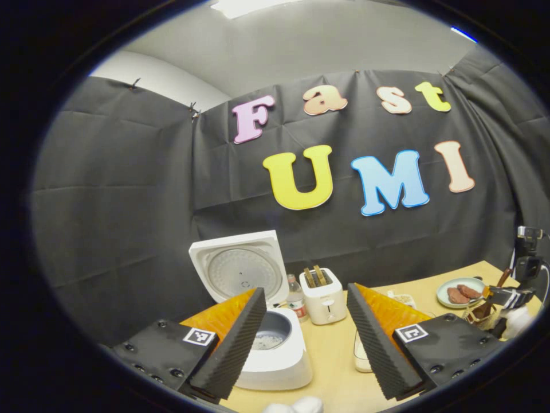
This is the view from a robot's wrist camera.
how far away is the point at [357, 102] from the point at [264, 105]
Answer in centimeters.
I'd say 59.5 cm.

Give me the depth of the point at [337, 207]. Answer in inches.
Estimated at 33.9 in.

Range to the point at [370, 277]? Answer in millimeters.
The depth is 794 mm.

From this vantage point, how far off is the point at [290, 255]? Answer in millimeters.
I'd estimate 935 mm.

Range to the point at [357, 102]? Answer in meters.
Close to 0.809 m.

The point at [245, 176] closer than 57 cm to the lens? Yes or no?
no

